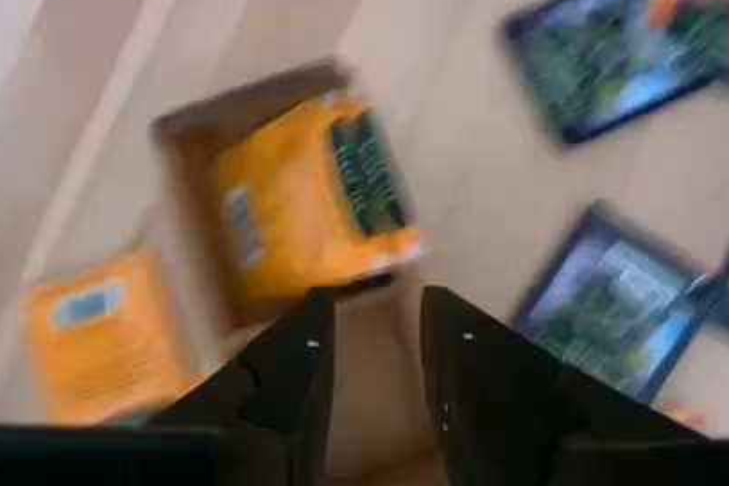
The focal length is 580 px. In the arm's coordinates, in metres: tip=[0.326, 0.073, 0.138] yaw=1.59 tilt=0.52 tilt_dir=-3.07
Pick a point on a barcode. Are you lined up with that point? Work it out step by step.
Barcode: at (239, 216)
Where the gripper would land: (345, 315)
Gap right in the picture: about -0.043 m
Gap up in the picture: about 0.039 m
Picture right, in the arm's axes = (cos(yaw), sin(yaw)) = (cos(1.59), sin(1.59)) = (-0.019, 1.000)
Picture up, in the arm's axes = (-sin(yaw), cos(yaw)) = (-1.000, -0.019)
Move = gap right * picture right + gap up * picture up = -0.043 * (-0.019, 1.000) + 0.039 * (-1.000, -0.019) = (-0.038, -0.044) m
Target = tip + move = (0.326, 0.073) + (-0.038, -0.044) = (0.288, 0.029) m
Length of the move = sqrt((-0.038)^2 + (-0.044)^2) = 0.058 m
Lined up (within 0.02 m)? 0.058 >= 0.02, so no
